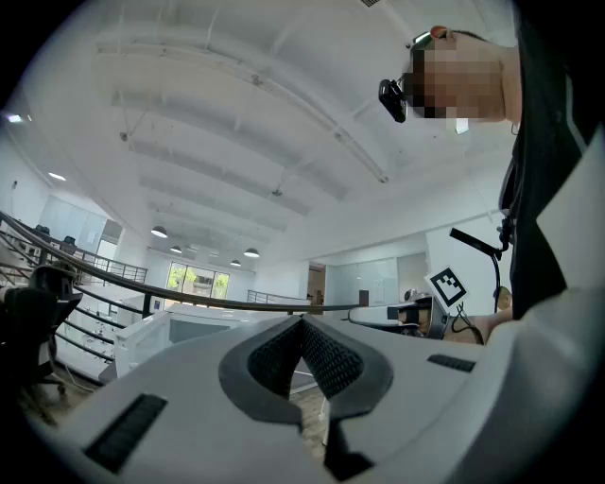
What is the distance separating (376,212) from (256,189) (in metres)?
3.252

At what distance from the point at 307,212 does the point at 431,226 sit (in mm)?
3579

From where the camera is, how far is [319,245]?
13.182ft

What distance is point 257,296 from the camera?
6.410 meters

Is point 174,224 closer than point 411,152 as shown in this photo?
No

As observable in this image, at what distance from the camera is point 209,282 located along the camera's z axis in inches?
241.32

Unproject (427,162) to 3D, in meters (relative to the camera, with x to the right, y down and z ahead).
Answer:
(2.513, -1.662, 2.118)

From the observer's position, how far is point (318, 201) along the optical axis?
4352 millimetres

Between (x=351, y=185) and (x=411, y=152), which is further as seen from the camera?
(x=351, y=185)

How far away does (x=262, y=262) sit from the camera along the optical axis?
6.507 metres

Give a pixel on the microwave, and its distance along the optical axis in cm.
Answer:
(193, 326), 61.8 cm

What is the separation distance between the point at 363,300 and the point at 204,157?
4929 mm

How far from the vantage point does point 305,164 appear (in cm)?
268.5

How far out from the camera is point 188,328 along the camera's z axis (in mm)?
612

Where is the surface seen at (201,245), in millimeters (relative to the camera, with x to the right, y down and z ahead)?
(-4984, 71, 6137)

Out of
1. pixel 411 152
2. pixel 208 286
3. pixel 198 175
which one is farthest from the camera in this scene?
pixel 208 286

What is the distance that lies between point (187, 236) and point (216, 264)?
6.604 feet

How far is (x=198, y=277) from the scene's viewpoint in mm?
5912
